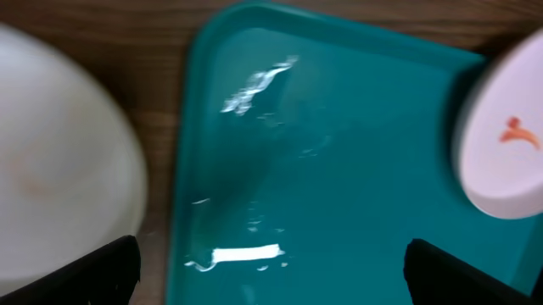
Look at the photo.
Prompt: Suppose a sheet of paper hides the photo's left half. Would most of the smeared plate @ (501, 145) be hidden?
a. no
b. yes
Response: a

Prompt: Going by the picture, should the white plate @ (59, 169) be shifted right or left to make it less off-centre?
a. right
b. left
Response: a

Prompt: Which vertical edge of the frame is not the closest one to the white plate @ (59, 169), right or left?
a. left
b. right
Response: b

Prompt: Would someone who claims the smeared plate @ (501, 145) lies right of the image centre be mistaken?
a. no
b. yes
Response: a

